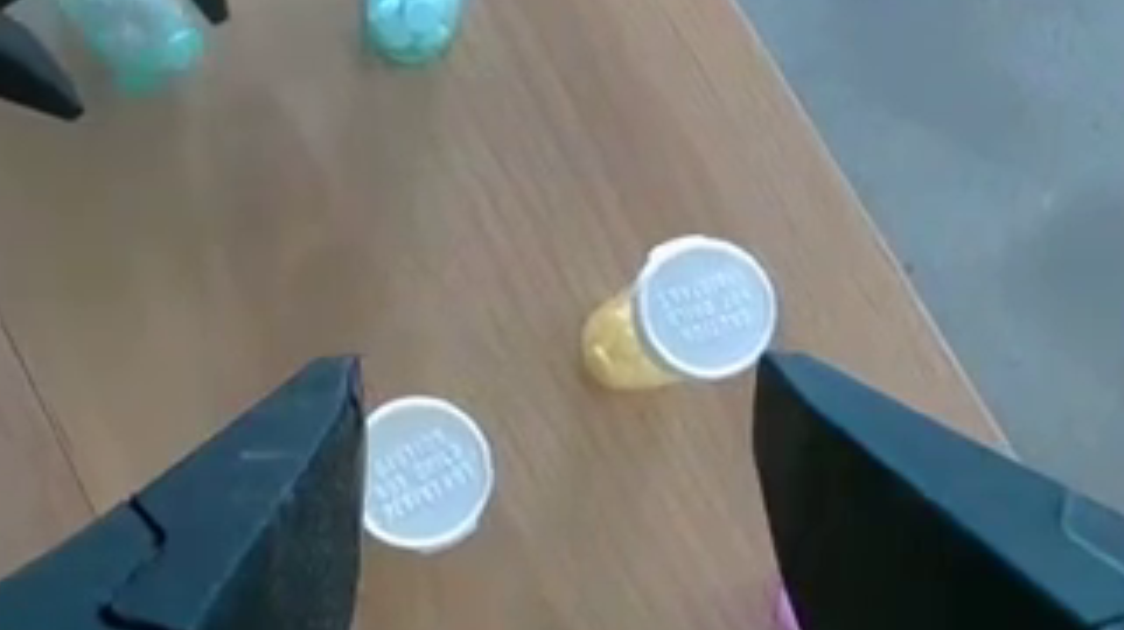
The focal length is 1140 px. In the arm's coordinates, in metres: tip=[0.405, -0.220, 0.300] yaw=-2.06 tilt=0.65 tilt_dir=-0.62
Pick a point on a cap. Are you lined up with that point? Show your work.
Cap: pixel (428, 460)
Spot straight below the gripper: (482, 454)
Gap right in the image ≈ -0.010 m
Gap up in the image ≈ -0.001 m
Image right, in the arm's axes = (cos(yaw), sin(yaw)) = (cos(-2.06), sin(-2.06)) = (-0.470, -0.883)
Image up, in the arm's axes = (-sin(yaw), cos(yaw)) = (0.883, -0.470)
Move = gap right · image right + gap up · image up = -0.010 · (-0.470, -0.883) + (-0.001) · (0.883, -0.470) = (0.004, 0.009) m
New position = tip + move = (0.405, -0.220) + (0.004, 0.009) = (0.409, -0.211) m
Length of the move = √(0.004² + 0.009²) = 0.010 m
Lined up (within 0.02 m)? 0.010 < 0.02, so yes
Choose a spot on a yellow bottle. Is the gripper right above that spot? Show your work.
Yellow bottle: pixel (684, 327)
Spot straight below the gripper: (482, 454)
Gap right in the image ≈ 0.037 m
Gap up in the image ≈ 0.023 m
Image right, in the arm's axes = (cos(yaw), sin(yaw)) = (cos(-2.06), sin(-2.06)) = (-0.470, -0.883)
Image up, in the arm's axes = (-sin(yaw), cos(yaw)) = (0.883, -0.470)
Move = gap right · image right + gap up · image up = 0.037 · (-0.470, -0.883) + 0.023 · (0.883, -0.470) = (0.003, -0.043) m
New position = tip + move = (0.405, -0.220) + (0.003, -0.043) = (0.408, -0.263) m
Length of the move = √(0.003² + (-0.043)²) = 0.043 m
Lined up (within 0.02 m)? 0.043 ≥ 0.02, so no
